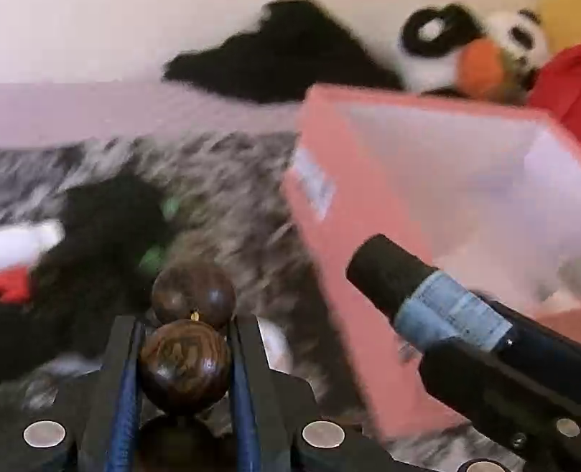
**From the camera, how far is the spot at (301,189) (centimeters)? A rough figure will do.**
49 centimeters

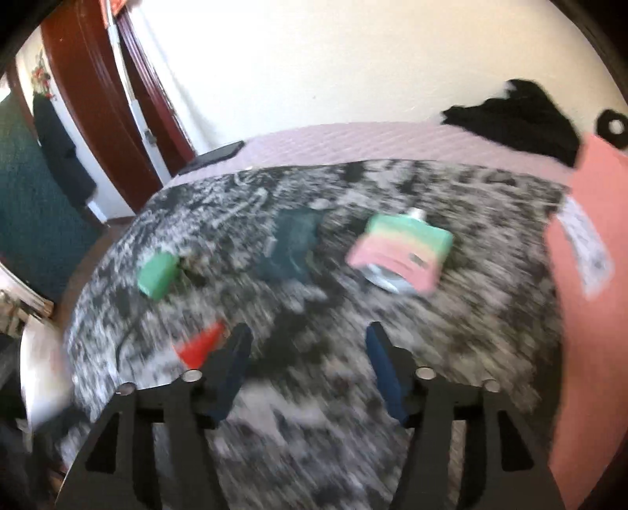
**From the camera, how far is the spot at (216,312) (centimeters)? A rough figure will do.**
20 centimeters

